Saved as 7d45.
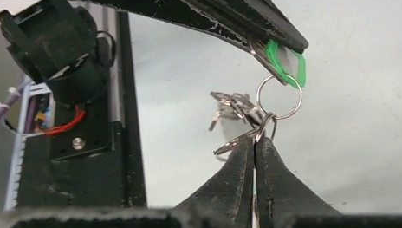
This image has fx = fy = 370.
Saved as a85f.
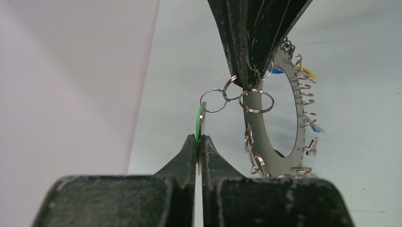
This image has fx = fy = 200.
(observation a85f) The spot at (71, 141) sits 59.3 centimetres from the camera.
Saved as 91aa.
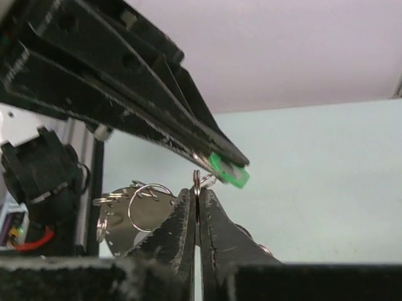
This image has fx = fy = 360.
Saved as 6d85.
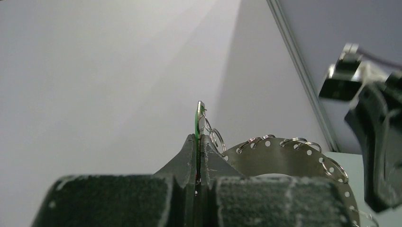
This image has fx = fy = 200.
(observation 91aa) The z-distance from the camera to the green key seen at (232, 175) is 19.0 centimetres.
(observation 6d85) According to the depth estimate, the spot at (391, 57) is 61.3 centimetres from the camera.
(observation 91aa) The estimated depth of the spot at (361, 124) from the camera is 74.0 centimetres.
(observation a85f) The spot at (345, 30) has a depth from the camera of 32.6 centimetres.
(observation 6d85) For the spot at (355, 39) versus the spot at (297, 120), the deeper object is the spot at (297, 120).
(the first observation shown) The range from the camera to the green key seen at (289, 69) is 15.2 centimetres.
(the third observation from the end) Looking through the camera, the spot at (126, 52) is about 68.3 centimetres away.
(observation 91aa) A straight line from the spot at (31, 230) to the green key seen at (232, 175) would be 42.8 centimetres long.
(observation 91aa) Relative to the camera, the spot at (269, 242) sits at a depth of 51.9 centimetres.
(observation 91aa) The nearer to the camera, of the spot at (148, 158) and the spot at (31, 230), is the spot at (31, 230).
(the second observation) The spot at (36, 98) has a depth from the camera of 52.7 centimetres.
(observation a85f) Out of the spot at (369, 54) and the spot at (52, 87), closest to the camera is the spot at (369, 54).
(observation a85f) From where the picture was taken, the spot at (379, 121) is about 28.1 centimetres away.
